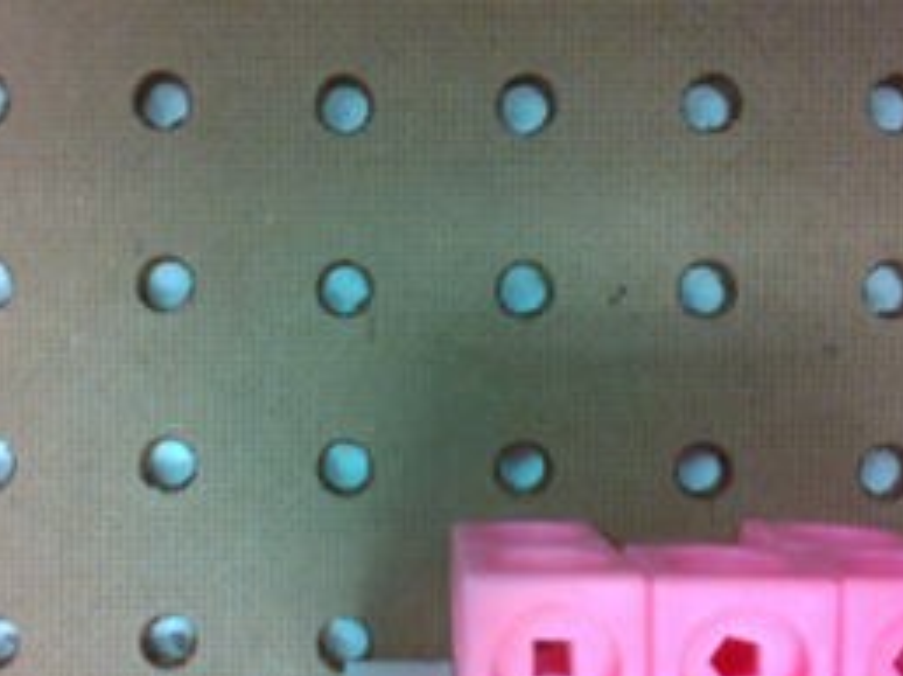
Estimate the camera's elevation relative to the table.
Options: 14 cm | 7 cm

14 cm

